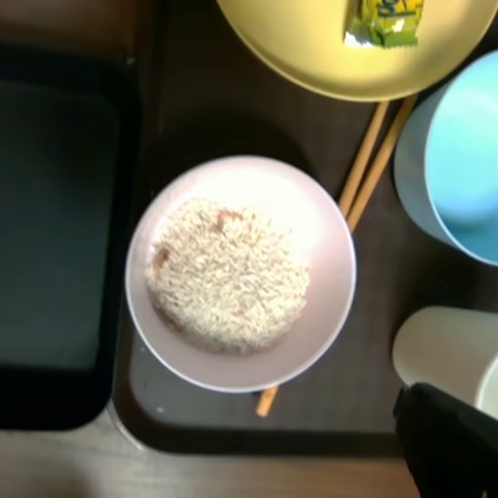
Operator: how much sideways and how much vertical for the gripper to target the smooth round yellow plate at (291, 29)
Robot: Right by 6.1 cm; up by 7.3 cm
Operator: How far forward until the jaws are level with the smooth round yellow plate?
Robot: 21.7 cm
